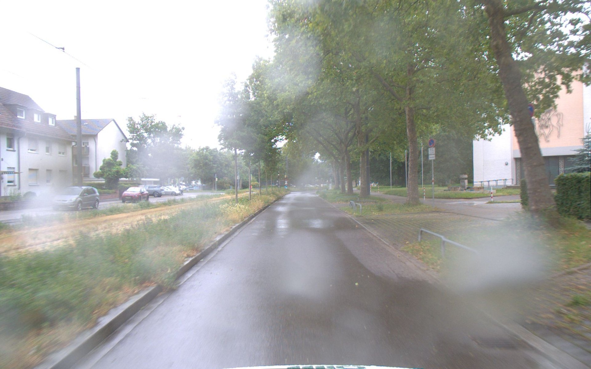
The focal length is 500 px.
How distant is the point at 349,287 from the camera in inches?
289

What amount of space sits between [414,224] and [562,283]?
9434 millimetres

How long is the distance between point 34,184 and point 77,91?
9.74 metres

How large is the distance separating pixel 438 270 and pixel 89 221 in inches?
714

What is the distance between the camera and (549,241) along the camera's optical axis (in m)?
10.6

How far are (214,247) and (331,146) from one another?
172ft

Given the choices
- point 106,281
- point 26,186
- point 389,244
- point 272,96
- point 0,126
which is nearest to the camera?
point 106,281

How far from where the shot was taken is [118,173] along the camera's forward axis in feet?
190

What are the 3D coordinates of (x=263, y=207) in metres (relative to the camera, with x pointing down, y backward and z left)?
(1.41, -28.21, 2.06)

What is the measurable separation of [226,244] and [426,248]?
474 cm

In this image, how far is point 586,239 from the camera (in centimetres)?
1057

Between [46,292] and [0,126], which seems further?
[0,126]

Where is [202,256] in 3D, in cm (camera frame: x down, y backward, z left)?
(143, -992, 196)

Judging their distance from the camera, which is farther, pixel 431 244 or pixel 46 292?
pixel 431 244

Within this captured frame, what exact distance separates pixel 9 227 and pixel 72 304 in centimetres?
1574

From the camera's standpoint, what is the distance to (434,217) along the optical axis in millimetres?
20018

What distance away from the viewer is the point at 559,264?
8.55m

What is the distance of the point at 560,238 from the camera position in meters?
10.9

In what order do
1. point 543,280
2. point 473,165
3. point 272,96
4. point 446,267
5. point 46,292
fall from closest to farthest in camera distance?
1. point 46,292
2. point 543,280
3. point 446,267
4. point 272,96
5. point 473,165

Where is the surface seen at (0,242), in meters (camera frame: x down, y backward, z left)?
(1.60, -13.63, 8.23)

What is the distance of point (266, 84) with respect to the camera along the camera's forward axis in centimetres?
3645

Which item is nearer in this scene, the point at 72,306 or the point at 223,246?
the point at 72,306

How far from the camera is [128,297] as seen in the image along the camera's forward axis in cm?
598
